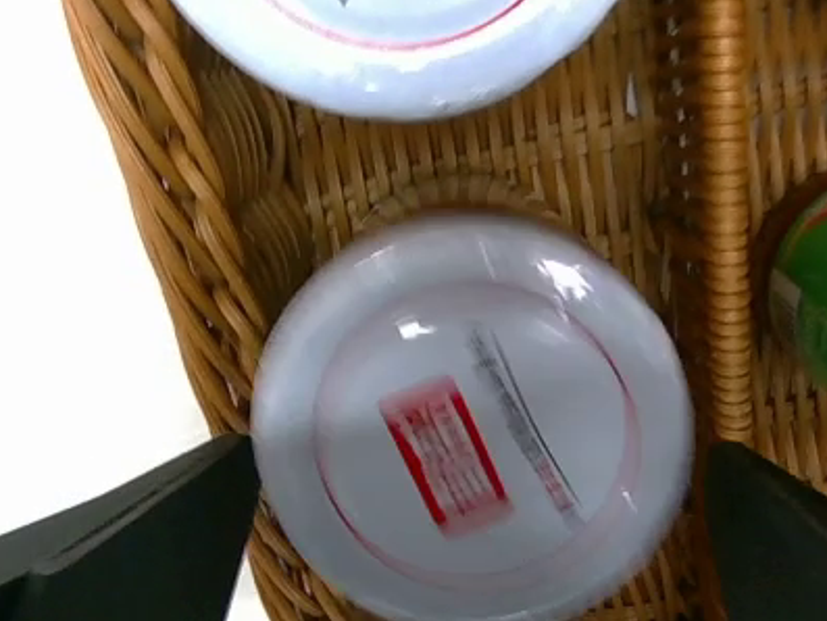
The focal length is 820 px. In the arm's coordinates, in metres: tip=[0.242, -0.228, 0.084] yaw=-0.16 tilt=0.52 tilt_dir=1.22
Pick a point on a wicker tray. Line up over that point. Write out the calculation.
Wicker tray: at (721, 86)
Going straight down, the gripper lands at: (474, 458)
Error right in the picture ≈ 0.045 m
Error up in the picture ≈ 0.063 m
Picture right, in the arm's axes = (cos(yaw), sin(yaw)) = (cos(-0.16), sin(-0.16)) = (0.987, -0.159)
Picture up, in the arm's axes = (-sin(yaw), cos(yaw)) = (0.159, 0.987)
Move = error right * picture right + error up * picture up = 0.045 * (0.987, -0.159) + 0.063 * (0.159, 0.987) = (0.054, 0.055) m
New position = tip + move = (0.242, -0.228) + (0.054, 0.055) = (0.296, -0.173) m
Distance to move = sqrt(0.054^2 + 0.055^2) = 0.077 m
Already lined up (within 0.02 m)? 0.077 >= 0.02, so no
